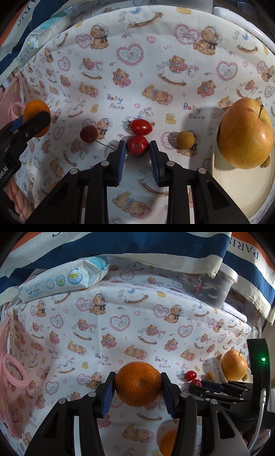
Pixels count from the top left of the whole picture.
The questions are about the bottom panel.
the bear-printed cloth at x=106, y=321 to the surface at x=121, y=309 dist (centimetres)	3.5
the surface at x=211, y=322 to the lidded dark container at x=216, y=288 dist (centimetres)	8.0
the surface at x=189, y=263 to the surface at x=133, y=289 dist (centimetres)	15.5
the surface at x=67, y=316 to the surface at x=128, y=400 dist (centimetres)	17.5
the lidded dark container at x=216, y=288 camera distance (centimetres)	14.9
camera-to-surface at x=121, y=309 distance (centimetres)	16.6
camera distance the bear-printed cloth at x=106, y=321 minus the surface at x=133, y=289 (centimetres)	2.4
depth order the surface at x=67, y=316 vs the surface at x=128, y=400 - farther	surface at x=67, y=316
